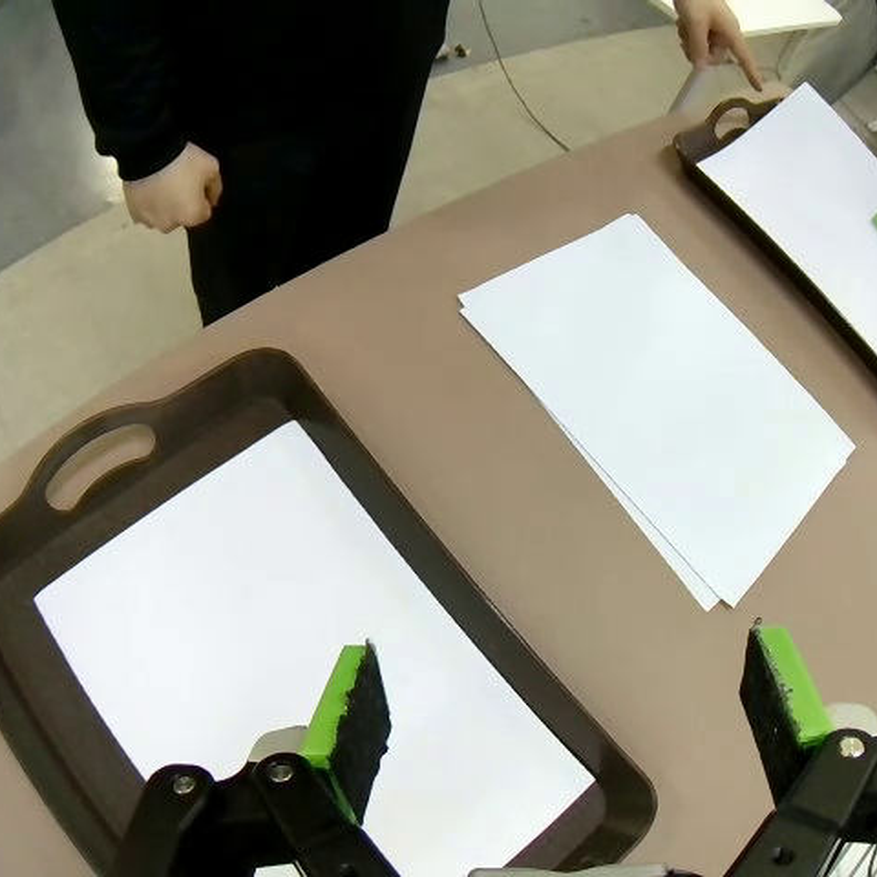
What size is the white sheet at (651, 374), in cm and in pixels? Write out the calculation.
Physical size ~ 30.0 cm
Endpoints: (543, 256), (794, 529)
Size in the image = sqrt((794 - 543)**2 + (529 - 256)**2) = 371 px
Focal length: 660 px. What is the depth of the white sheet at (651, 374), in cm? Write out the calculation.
Distance from the camera = focal length * physical size / size in the image = 660 * 30.0 / 371 = 53.4 cm
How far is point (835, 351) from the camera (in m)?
0.591
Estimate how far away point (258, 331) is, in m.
0.432
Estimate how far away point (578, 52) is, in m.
2.207
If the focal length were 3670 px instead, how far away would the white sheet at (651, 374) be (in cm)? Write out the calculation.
Distance from the camera = focal length * physical size / size in the image = 3670 * 30.0 / 371 = 296.8 cm
